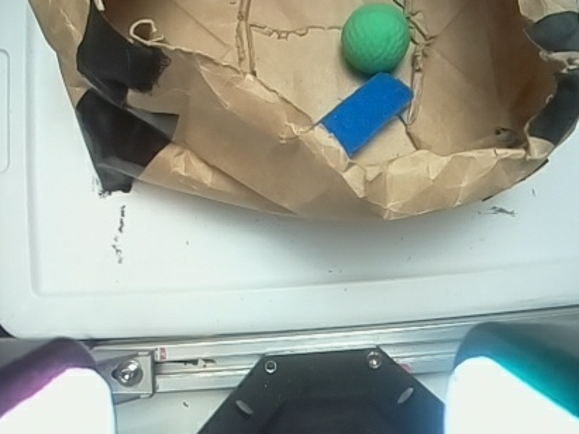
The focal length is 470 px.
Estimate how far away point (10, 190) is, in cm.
29.1
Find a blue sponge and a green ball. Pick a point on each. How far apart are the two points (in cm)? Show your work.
Blue sponge: pixel (354, 121), depth ≈ 27.7 cm
Green ball: pixel (376, 30), depth ≈ 26.3 cm
Offset in the image plane ≈ 5.2 cm
Depth offset = 27.7 - 26.3 = 1.4 cm
Straight-line distance = sqrt(offset in the image plane^2 + depth offset^2) = sqrt(5.2^2 + 1.4^2) = 5.4 cm
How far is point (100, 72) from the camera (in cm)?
19.7
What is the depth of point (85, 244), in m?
0.289
